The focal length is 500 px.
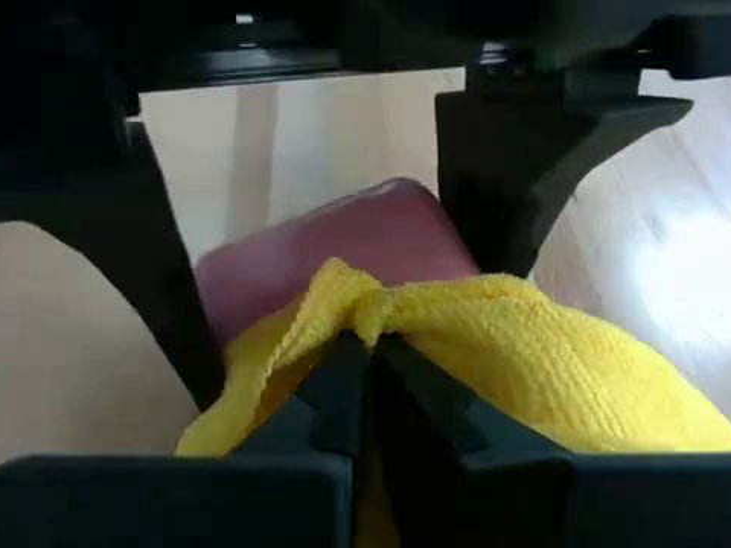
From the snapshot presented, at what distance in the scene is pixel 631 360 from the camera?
0.087 meters

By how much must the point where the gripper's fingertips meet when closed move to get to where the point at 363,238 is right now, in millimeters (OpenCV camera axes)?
(-4, -28, 14)

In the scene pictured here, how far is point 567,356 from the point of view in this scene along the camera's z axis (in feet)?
0.274

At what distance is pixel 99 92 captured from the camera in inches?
2.48

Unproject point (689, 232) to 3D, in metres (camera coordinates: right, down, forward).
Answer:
(0.120, -0.016, 0.191)

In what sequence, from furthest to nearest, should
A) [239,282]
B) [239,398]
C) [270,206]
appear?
1. [270,206]
2. [239,282]
3. [239,398]

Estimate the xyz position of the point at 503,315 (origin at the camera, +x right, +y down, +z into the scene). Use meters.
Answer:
(0.024, 0.007, 0.089)

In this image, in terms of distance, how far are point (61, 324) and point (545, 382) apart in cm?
12.2

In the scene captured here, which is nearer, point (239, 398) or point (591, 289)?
point (239, 398)

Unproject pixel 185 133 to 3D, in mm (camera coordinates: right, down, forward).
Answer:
(-68, -53, 181)

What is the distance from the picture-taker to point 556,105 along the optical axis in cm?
10.8

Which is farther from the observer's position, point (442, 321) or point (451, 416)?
point (442, 321)

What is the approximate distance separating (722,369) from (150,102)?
0.218 m

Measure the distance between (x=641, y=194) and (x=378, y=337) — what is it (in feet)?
0.494

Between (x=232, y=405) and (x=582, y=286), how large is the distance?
125 millimetres

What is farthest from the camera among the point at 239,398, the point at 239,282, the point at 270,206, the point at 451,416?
the point at 270,206

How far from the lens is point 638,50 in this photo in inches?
4.16

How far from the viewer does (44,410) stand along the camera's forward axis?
117 millimetres

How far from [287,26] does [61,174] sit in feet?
0.145

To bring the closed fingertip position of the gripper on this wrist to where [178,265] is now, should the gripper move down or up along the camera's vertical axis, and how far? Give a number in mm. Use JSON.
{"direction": "up", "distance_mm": 20}

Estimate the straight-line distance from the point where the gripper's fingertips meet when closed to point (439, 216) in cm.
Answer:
4.5

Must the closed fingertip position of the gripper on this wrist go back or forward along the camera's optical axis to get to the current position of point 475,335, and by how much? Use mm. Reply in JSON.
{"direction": "back", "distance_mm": 21}

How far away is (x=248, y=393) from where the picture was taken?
90 mm

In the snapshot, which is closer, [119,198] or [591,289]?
[119,198]

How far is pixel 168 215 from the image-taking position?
0.263 ft

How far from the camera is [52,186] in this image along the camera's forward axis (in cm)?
6.4
